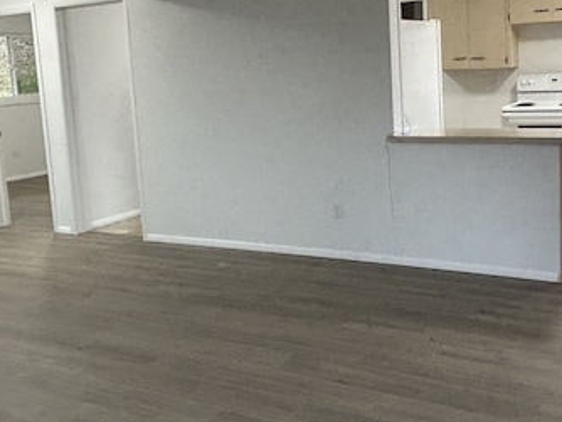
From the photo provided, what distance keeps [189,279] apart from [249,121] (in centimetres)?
124

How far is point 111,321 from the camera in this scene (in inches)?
165

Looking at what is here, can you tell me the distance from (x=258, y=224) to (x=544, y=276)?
7.09 ft

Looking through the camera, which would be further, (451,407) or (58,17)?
(58,17)

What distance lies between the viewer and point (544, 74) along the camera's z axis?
670 cm

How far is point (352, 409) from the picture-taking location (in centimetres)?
290

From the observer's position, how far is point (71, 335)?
4018 millimetres

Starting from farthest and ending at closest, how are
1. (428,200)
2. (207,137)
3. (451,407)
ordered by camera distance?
(207,137) → (428,200) → (451,407)

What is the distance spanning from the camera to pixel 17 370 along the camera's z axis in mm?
3618

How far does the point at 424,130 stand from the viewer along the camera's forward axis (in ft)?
16.4

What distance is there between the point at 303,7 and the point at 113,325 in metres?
2.40

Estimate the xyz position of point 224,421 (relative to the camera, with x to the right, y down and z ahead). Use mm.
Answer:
(-210, 816, 2914)

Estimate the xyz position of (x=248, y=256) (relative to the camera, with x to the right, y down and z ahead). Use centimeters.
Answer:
(-23, 33, 534)

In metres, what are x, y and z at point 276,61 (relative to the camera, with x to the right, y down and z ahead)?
(-0.03, -1.07, 5.06)

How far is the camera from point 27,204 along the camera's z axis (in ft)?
26.6

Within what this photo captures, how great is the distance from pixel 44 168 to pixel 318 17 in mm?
6527

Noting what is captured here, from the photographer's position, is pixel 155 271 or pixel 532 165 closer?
pixel 532 165

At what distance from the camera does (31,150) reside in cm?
1006

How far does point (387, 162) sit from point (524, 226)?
997 millimetres

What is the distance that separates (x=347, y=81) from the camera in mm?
4781

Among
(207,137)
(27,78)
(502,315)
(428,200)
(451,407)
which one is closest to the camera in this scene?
(451,407)

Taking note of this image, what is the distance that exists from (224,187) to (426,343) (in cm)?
251

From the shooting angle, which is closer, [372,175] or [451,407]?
[451,407]
